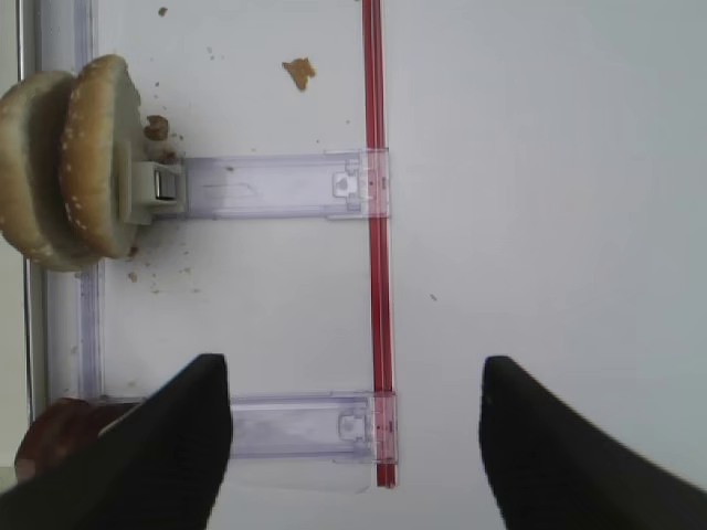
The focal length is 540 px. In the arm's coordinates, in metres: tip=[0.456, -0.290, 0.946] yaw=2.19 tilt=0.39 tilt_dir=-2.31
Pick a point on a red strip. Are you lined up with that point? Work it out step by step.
Red strip: at (381, 326)
Going straight down, the gripper lands at: (381, 307)
Offset right in the image ≈ 0.000 m
Offset up in the image ≈ -0.010 m
Image right, in the arm's axes = (cos(yaw), sin(yaw)) = (cos(2.19), sin(2.19)) = (-0.580, 0.814)
Image up, in the arm's axes = (-sin(yaw), cos(yaw)) = (-0.814, -0.580)
Move = offset right * image right + offset up * image up = 0.000 * (-0.580, 0.814) + (-0.010) * (-0.814, -0.580) = (0.008, 0.006) m
New position = tip + move = (0.456, -0.290) + (0.008, 0.006) = (0.464, -0.284) m
Distance to move = sqrt(0.008^2 + 0.006^2) = 0.010 m
Lined up (within 0.02 m)? 0.010 < 0.02, so yes
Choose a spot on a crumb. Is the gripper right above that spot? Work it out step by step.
Crumb: at (301, 69)
Going straight down, the gripper lands at: (381, 307)
Offset right in the image ≈ -0.046 m
Offset up in the image ≈ 0.135 m
Image right, in the arm's axes = (cos(yaw), sin(yaw)) = (cos(2.19), sin(2.19)) = (-0.580, 0.814)
Image up, in the arm's axes = (-sin(yaw), cos(yaw)) = (-0.814, -0.580)
Move = offset right * image right + offset up * image up = -0.046 * (-0.580, 0.814) + 0.135 * (-0.814, -0.580) = (-0.083, -0.116) m
New position = tip + move = (0.456, -0.290) + (-0.083, -0.116) = (0.373, -0.406) m
Distance to move = sqrt((-0.083)^2 + (-0.116)^2) = 0.143 m
Lined up (within 0.02 m)? 0.143 >= 0.02, so no
